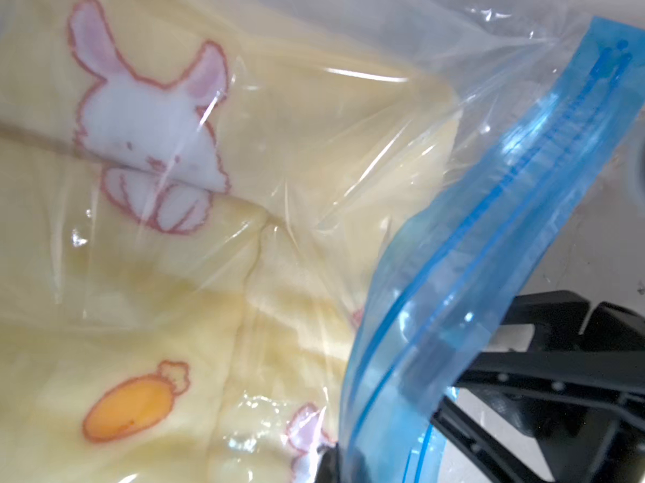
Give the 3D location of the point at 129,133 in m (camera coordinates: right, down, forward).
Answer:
(-0.066, -0.035, 0.133)

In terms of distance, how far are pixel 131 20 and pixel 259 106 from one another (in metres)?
0.046

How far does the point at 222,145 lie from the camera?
13.9 cm

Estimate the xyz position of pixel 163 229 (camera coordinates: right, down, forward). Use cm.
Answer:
(-5.8, -0.4, 13.9)

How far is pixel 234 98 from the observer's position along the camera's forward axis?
13.7 cm

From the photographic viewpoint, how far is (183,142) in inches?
5.38

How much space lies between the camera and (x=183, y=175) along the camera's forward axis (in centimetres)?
13.9

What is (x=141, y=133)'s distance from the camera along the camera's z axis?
0.134 metres

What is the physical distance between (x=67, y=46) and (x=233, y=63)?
51 millimetres

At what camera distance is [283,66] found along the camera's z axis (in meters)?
0.139

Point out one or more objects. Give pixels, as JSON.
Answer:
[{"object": "zip strip", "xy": [487, 216]}]

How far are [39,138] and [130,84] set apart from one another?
0.114 ft

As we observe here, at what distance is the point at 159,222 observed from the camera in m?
0.139

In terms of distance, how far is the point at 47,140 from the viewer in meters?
0.131

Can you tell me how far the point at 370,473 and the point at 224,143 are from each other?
113 mm
